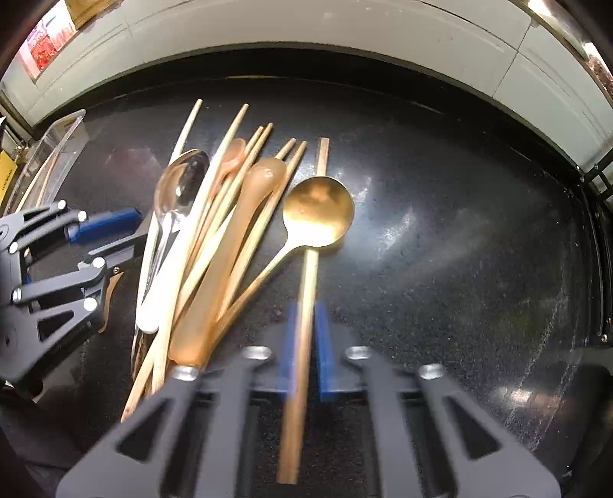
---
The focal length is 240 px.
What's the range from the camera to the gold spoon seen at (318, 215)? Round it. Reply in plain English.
The gold spoon seen at (318, 215) sits about 14 cm away.

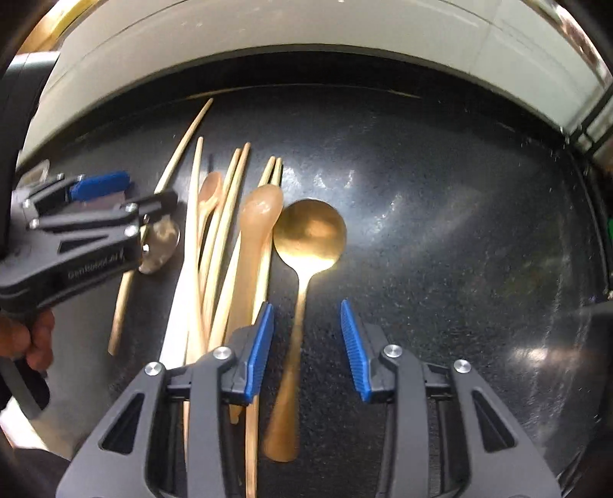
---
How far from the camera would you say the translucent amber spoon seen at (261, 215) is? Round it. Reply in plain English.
Close to 13 cm.

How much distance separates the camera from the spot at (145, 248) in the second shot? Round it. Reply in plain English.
It's 13 cm away.

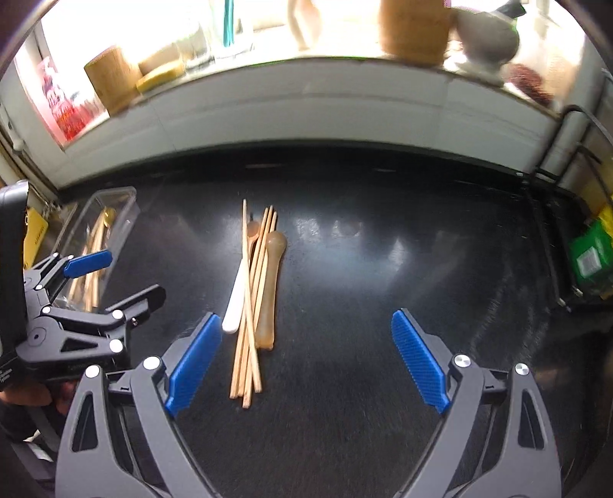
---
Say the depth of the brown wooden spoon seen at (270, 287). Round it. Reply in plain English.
Looks like 26 cm.

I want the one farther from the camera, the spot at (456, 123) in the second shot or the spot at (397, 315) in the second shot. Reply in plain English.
The spot at (456, 123) in the second shot is the farther one.

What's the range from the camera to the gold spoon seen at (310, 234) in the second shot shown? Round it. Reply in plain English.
Roughly 13 cm from the viewpoint.

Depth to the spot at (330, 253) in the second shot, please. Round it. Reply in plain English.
Its depth is about 13 cm.

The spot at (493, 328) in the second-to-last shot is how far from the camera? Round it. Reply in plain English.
Its depth is about 12 cm.

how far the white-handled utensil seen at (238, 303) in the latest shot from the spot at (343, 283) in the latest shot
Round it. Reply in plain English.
Approximately 12 cm.

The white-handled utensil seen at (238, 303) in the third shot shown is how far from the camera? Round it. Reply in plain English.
Approximately 25 cm.

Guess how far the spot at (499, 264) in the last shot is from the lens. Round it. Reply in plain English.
24 cm, roughly.

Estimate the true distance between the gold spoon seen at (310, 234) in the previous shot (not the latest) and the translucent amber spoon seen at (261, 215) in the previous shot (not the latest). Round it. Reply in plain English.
Around 3 cm, point to point.

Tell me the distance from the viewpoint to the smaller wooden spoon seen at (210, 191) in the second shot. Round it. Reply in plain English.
It's about 14 cm away.

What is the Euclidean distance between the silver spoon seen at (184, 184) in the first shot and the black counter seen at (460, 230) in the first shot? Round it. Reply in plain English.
Straight line: 19 cm.

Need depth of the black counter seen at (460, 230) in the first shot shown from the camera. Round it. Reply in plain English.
It's roughly 15 cm from the lens.

